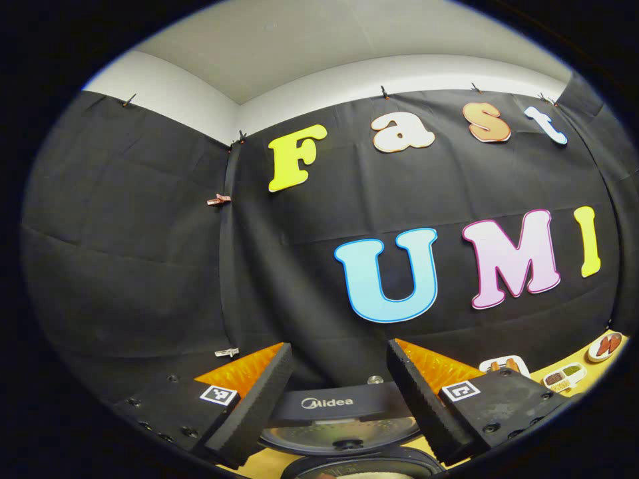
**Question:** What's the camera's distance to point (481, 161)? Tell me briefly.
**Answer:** Measured from the camera, point (481, 161) is 512 millimeters away.

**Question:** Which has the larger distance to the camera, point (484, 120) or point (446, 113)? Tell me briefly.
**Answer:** For point (484, 120) versus point (446, 113), the deeper object is point (446, 113).

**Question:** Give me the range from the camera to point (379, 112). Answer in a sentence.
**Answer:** The estimated depth of point (379, 112) from the camera is 747 millimeters.

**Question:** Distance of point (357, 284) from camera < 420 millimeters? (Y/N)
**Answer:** N.

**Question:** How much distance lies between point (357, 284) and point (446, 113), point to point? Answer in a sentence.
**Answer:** The real-world distance between point (357, 284) and point (446, 113) is approximately 833 millimeters.

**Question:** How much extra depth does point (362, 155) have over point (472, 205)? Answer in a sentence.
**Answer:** The distance from the camera to point (362, 155) minus the distance to point (472, 205) comes out to 203 millimeters.

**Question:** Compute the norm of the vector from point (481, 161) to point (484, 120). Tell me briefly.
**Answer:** The distance separating point (481, 161) and point (484, 120) is roughly 228 millimeters.

